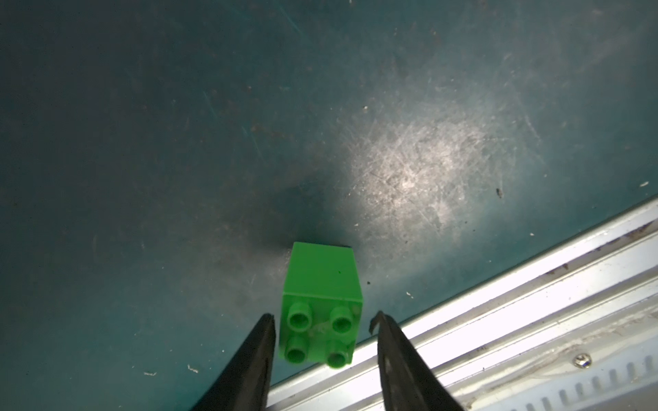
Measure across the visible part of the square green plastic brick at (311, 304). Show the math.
Real span ≈ 2.9 cm
Edges: (282, 301), (361, 310)
Span in pixels = √((361 − 282)² + (310 − 301)²) = 80 px
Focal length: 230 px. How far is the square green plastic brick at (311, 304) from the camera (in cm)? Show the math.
Depth = focal length × real span ÷ span in pixels = 230 × 2.9 ÷ 80 = 8.3 cm
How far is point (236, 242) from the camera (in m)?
0.119
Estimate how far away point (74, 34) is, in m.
0.091
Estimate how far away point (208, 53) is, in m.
0.093
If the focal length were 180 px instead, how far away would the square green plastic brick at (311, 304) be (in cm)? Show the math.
Depth = focal length × real span ÷ span in pixels = 180 × 2.9 ÷ 80 = 6.5 cm
